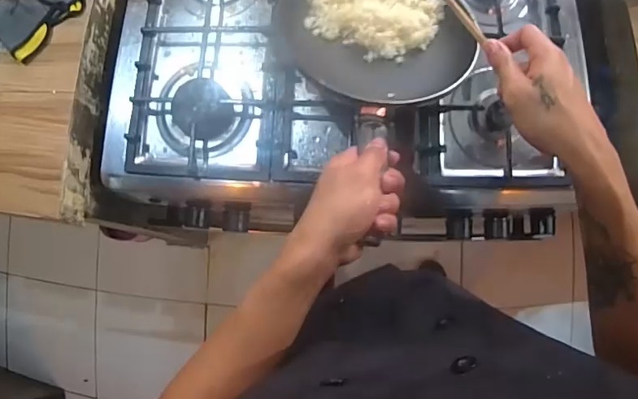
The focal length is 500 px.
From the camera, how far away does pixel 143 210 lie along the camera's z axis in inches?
36.23

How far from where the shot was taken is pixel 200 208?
81.2 cm

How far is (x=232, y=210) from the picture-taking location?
808mm

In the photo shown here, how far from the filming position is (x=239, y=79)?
77.6 centimetres

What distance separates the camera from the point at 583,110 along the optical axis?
0.39 meters

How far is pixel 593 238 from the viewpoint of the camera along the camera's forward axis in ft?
1.31

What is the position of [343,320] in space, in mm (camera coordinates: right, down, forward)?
(25, 123, 496)

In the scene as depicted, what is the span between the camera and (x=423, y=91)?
0.66 meters

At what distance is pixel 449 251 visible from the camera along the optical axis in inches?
59.44

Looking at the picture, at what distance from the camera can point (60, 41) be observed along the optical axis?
70.9 cm

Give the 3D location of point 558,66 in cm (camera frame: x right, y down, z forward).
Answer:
(21.3, -11.0, 39.6)

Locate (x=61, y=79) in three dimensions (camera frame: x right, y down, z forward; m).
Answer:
(-0.412, -0.176, 0.706)
